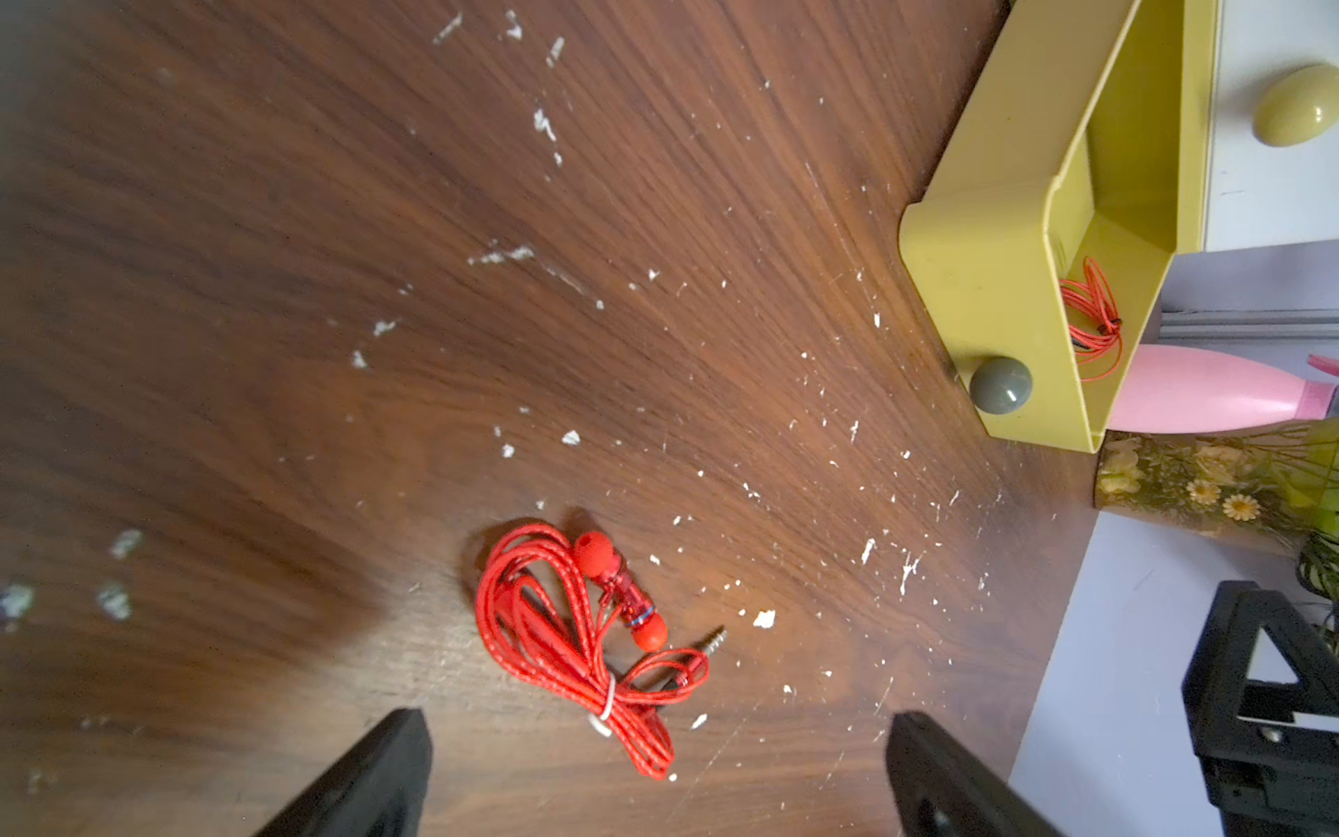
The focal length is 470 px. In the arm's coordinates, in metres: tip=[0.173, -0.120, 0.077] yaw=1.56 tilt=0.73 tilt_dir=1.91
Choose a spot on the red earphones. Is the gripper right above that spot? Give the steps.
Red earphones: pixel (572, 636)
Going straight down, the gripper lands at: (549, 607)
Error right in the image ≈ 0.007 m
Error up in the image ≈ -0.013 m
Image right, in the arm's axes = (cos(yaw), sin(yaw)) = (cos(1.56), sin(1.56)) = (0.011, 1.000)
Image up, in the arm's axes = (-sin(yaw), cos(yaw)) = (-1.000, 0.011)
Move = error right × image right + error up × image up = 0.007 × (0.011, 1.000) + (-0.013) × (-1.000, 0.011) = (0.013, 0.007) m
Goal = tip + move = (0.173, -0.120) + (0.013, 0.007) = (0.186, -0.113) m
Length of the move = √(0.013² + 0.007²) = 0.015 m
Lined up (within 0.02 m)? 0.015 < 0.02, so yes
